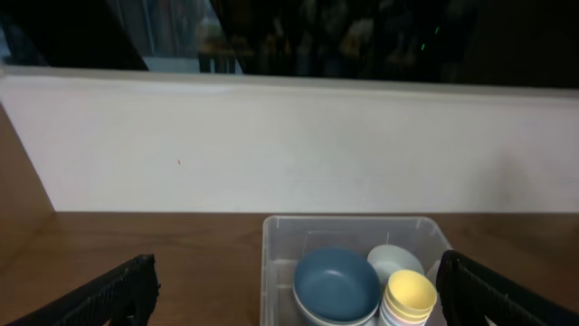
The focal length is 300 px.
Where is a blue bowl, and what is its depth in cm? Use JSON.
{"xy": [335, 285], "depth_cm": 61.4}
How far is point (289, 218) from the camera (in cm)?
63.3
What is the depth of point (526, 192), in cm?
86.9
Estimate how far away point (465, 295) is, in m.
0.07
